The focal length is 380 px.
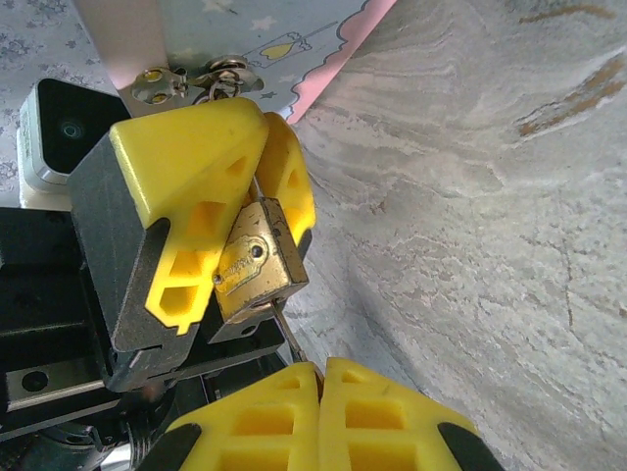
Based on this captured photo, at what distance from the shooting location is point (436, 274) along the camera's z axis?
128 mm

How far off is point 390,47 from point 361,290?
0.108 meters

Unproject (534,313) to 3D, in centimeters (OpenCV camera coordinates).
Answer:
(5.5, 2.0, 9.5)

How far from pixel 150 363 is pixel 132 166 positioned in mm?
52

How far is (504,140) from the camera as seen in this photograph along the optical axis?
91 millimetres

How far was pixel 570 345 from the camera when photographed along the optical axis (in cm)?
8.8

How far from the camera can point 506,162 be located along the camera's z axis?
3.61 inches

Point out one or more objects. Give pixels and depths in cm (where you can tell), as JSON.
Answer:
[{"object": "padlock", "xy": [256, 264], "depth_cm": 9.0}, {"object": "key", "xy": [287, 332]}]

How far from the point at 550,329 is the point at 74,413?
0.128 meters

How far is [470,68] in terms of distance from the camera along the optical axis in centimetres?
9.4

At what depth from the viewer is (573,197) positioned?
0.079 metres

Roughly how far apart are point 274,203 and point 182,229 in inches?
0.90

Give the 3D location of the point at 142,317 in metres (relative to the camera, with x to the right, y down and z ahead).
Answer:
(-0.040, 0.019, 0.088)

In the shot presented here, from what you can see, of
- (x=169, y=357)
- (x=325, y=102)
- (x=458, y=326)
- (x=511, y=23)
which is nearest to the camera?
(x=511, y=23)

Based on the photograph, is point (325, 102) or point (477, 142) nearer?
point (477, 142)

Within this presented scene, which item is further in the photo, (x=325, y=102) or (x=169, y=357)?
(x=325, y=102)

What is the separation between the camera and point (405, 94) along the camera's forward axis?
0.391 ft

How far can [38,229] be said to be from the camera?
0.117 meters
